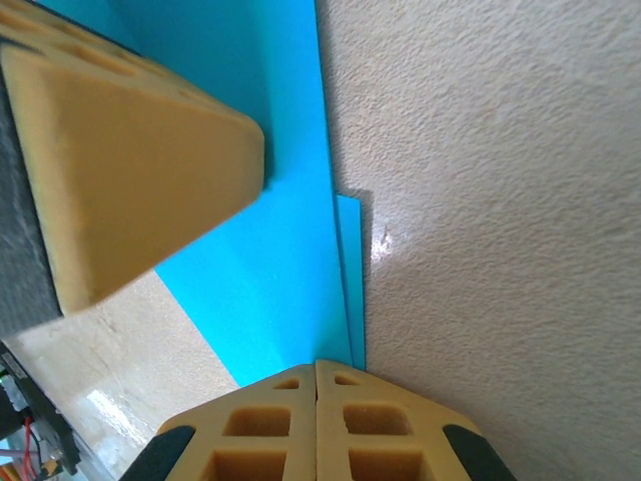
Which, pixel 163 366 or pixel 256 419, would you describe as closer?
pixel 256 419

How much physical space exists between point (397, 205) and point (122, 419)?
226 millimetres

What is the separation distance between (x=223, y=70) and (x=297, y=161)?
23mm

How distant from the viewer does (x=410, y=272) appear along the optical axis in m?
0.068

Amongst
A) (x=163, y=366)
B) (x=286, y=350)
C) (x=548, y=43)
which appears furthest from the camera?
(x=163, y=366)

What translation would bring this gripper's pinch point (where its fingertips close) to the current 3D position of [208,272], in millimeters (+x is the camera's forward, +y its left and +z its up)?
(12, 30, 25)

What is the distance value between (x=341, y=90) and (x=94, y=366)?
220 mm

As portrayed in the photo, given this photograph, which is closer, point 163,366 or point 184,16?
point 184,16

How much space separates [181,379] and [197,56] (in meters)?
0.116

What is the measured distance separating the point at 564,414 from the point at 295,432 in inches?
1.64

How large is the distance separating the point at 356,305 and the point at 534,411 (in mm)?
34

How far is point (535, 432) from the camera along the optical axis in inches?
2.54

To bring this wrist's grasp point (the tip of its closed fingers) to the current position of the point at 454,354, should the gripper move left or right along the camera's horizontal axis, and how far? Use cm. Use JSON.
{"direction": "right", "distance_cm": 2.3}

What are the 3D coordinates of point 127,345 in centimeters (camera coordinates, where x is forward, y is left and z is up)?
(17.0, 8.3, -4.7)

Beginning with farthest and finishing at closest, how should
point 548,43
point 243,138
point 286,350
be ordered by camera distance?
point 286,350, point 243,138, point 548,43

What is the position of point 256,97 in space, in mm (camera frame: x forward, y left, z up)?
(73, 11, 26)

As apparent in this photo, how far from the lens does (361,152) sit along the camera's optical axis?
0.217 feet

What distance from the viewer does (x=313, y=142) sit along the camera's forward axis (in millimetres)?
69

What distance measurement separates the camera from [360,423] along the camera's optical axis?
0.239 feet

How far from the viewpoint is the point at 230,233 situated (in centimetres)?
9.4

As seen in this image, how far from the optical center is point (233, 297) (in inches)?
4.06

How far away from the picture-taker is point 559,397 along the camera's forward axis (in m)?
0.060

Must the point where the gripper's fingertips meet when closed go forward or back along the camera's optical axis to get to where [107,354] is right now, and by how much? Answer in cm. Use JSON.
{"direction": "forward", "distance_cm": 10.0}

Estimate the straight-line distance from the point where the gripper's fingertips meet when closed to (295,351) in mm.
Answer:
9

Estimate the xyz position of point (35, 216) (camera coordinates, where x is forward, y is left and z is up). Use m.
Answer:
(0.049, 0.036, 0.003)

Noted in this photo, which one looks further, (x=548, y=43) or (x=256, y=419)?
(x=256, y=419)

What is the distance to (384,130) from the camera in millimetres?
62
